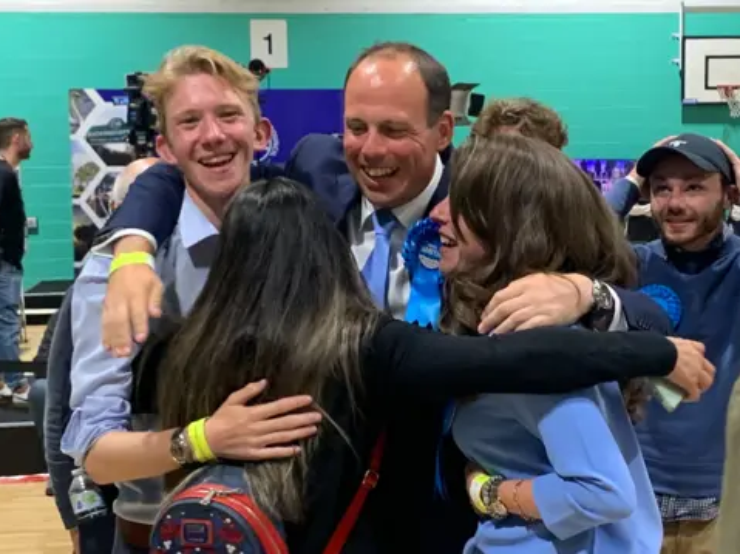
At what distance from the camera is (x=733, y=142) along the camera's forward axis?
1132 cm

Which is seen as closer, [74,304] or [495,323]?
[495,323]

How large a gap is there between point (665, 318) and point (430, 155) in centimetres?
61

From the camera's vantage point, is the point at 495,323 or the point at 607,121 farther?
the point at 607,121

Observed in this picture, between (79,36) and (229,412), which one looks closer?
(229,412)

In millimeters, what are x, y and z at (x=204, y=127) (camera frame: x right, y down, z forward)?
(-321, -291, 1844)

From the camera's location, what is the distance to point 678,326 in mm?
2456

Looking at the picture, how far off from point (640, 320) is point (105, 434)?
909 mm

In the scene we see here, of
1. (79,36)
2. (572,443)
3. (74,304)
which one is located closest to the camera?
(572,443)

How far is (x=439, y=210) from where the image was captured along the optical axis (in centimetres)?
176

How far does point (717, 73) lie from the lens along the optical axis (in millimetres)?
11161

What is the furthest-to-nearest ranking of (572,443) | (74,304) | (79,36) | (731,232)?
(79,36)
(731,232)
(74,304)
(572,443)

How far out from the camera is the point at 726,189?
8.21 feet

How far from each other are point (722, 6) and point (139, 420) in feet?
36.2

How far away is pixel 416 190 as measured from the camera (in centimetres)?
200

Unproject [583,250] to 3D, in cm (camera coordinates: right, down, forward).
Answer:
(34, -4, 153)

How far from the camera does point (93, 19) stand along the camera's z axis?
10768mm

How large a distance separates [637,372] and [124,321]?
31.2 inches

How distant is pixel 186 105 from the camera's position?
73.0 inches

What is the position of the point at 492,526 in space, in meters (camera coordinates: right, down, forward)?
(0.19, 0.38, 1.45)

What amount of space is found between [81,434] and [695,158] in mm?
1628

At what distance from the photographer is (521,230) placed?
4.88ft

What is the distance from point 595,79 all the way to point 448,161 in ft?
31.8
